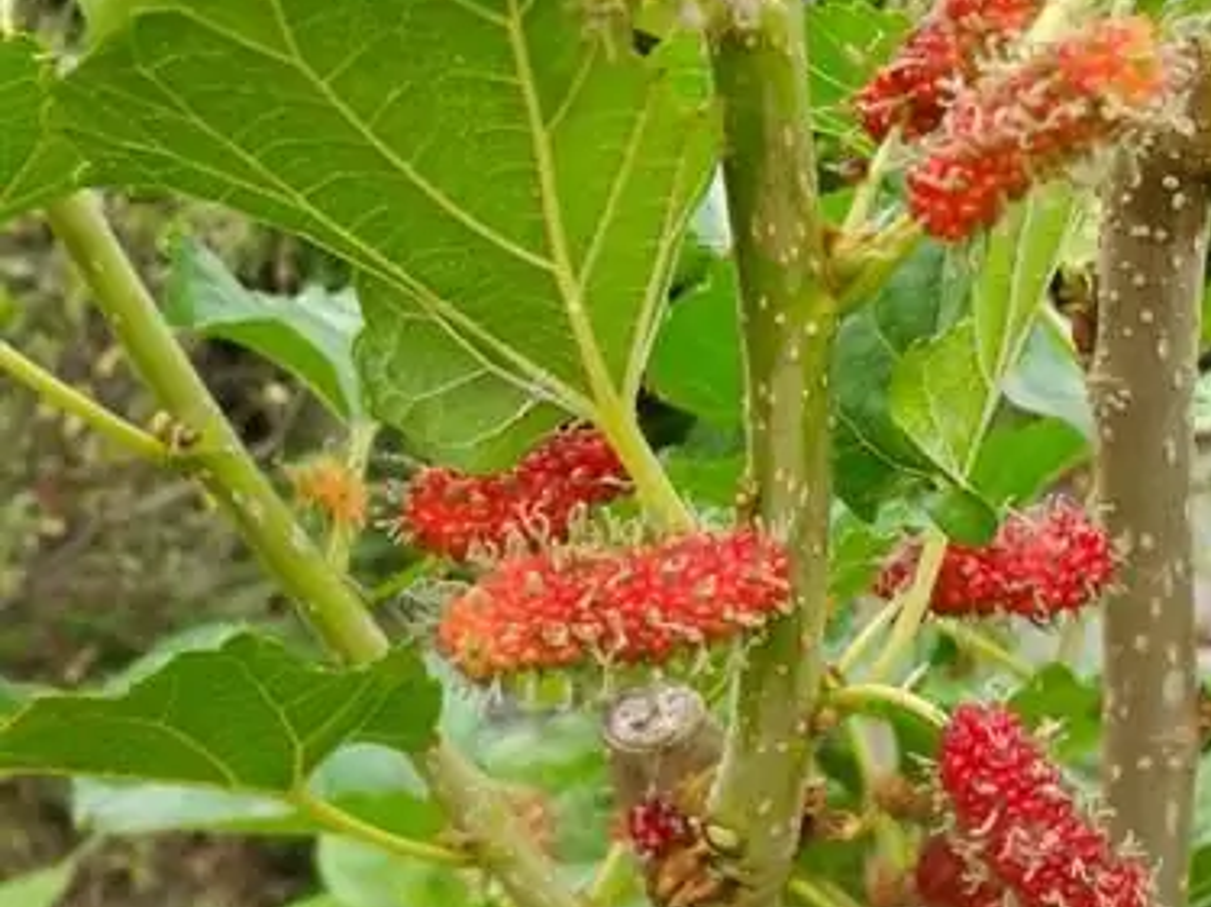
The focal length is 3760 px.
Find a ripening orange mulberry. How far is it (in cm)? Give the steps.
Location: (1031, 124)
Opposite edges: (912, 211), (1154, 33)
Span in pixels = sqrt((1154 - 912)^2 + (211 - 33)^2) = 300 px
Physical span: about 2.3 cm
Distance from the camera = focal length * physical span / span in pixels = 3760 * 2.3 / 300 = 28.8 cm
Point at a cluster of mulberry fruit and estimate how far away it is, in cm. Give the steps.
Location: (618, 601)
Opposite edges: (440, 634), (789, 572)
Span in pixels = sqrt((789 - 440)^2 + (634 - 572)^2) = 354 px
Physical span: about 2.9 cm
Distance from the camera = focal length * physical span / span in pixels = 3760 * 2.9 / 354 = 30.8 cm
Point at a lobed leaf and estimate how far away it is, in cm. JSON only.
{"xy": [418, 56], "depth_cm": 30.0}
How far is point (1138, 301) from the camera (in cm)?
39.2
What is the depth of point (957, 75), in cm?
30.3
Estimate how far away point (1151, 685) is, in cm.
41.9
